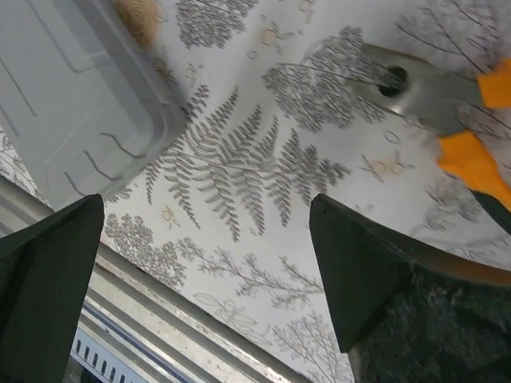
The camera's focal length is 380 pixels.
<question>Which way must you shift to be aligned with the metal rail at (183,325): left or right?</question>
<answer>left</answer>
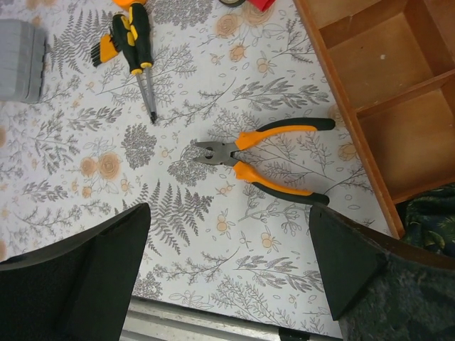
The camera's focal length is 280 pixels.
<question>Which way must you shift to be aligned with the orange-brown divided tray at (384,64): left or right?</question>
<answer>right</answer>
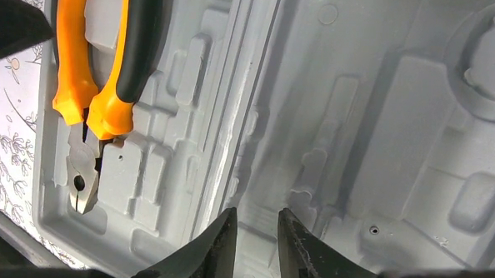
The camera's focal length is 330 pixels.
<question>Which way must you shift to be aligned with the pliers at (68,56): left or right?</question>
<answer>left</answer>
